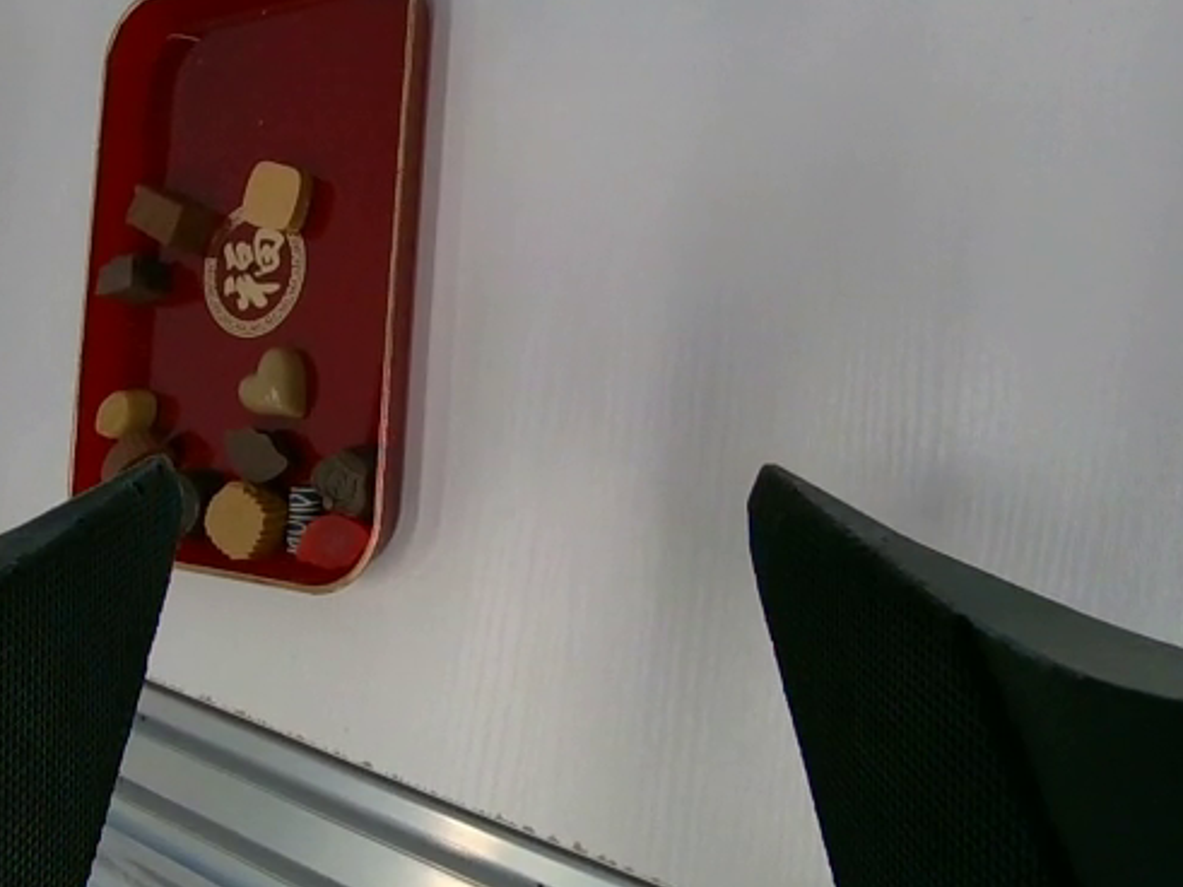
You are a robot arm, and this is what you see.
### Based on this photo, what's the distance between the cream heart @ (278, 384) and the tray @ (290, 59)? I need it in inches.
5.3 inches

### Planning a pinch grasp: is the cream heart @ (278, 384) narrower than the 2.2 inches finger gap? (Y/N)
Y

